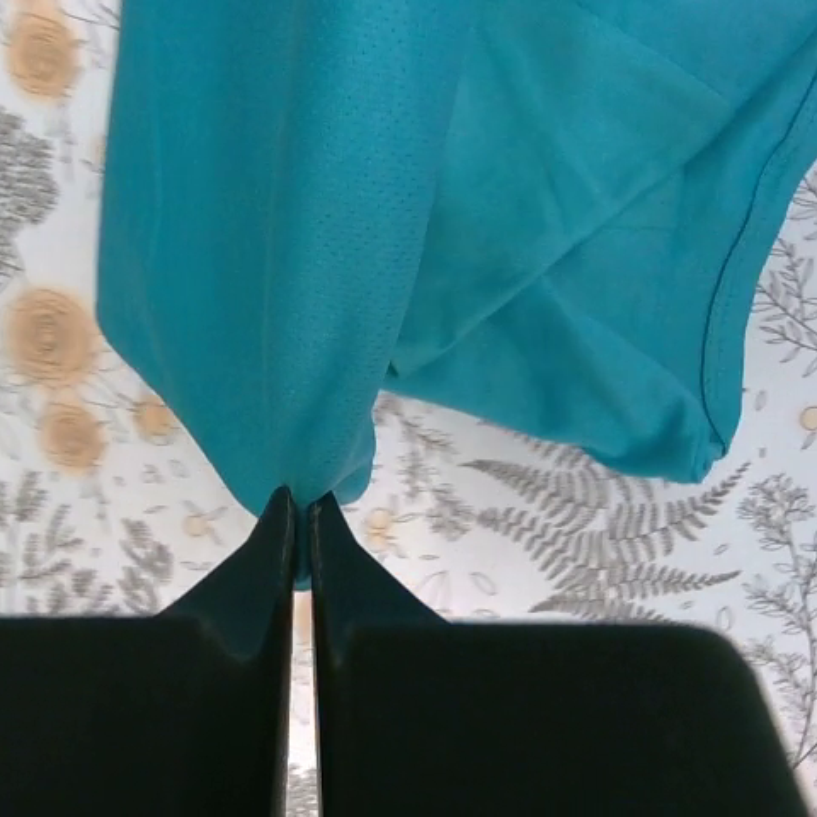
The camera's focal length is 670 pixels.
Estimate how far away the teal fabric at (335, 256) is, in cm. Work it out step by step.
Actual size ≈ 23.6 cm
Edges: (99, 256), (765, 256)
Size in pixels = 765 - 99 = 666 px
Depth = focal length · actual size / size in pixels = 670 · 23.6 / 666 = 23.7 cm
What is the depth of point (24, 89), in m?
0.250
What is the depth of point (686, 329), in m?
0.228
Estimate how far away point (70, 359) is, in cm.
27.3
